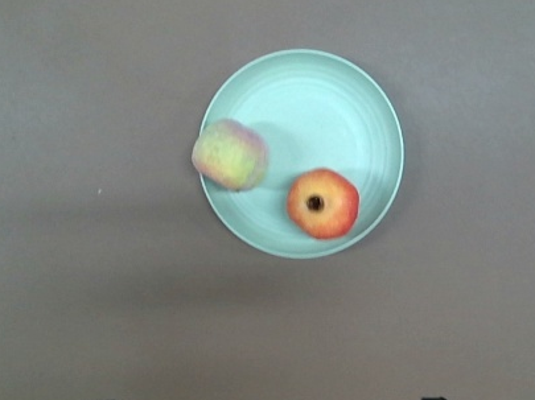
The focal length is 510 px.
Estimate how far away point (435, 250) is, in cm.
58.1
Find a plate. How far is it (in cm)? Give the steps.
Position in the image: (320, 112)
Opposite edges: (302, 49), (302, 258)
Size in pixels = 258 − 49 = 209 px
Actual size ≈ 22.5 cm
Distance from the camera = focal length × actual size / size in pixels = 510 × 22.5 / 209 = 54.9 cm
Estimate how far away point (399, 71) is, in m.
0.553
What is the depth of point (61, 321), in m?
0.627
